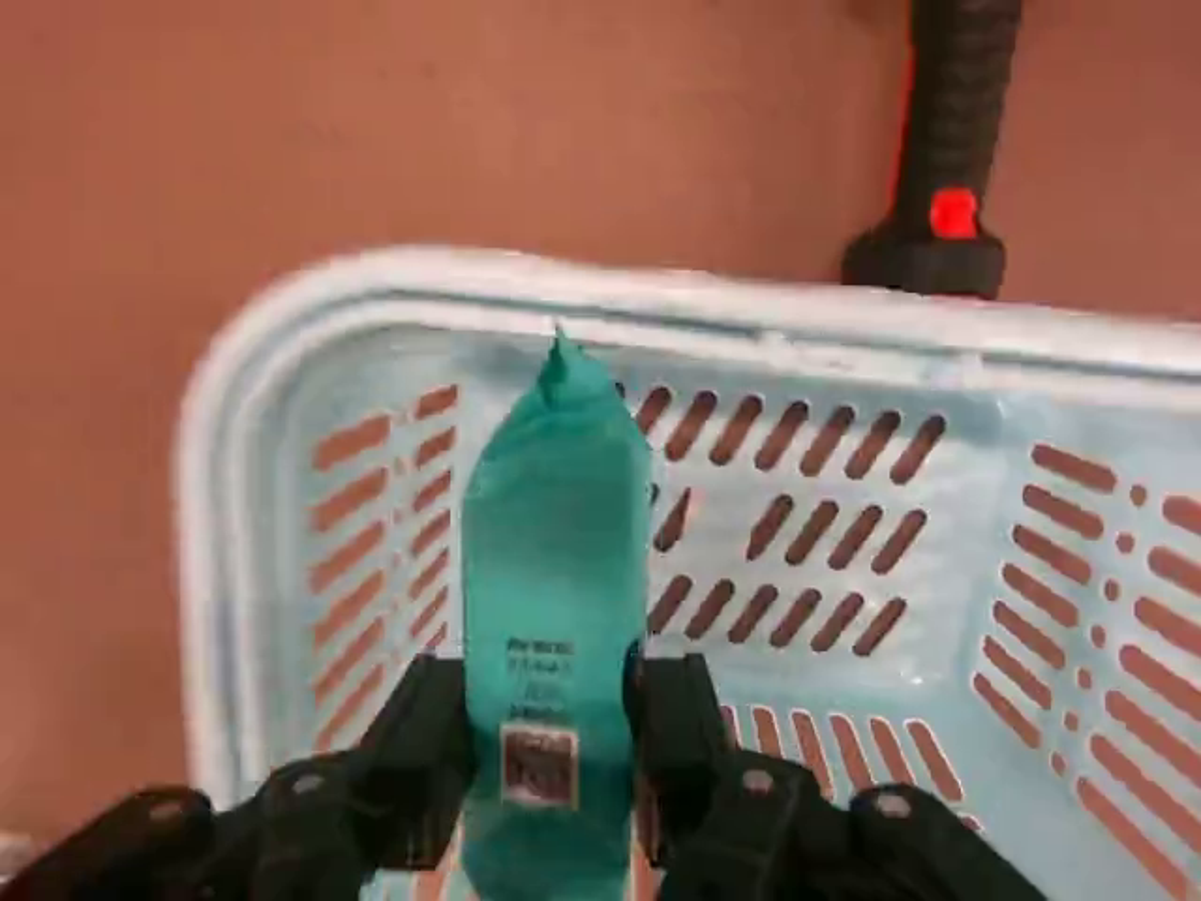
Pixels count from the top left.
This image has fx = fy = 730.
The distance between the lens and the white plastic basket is thirty-six centimetres.
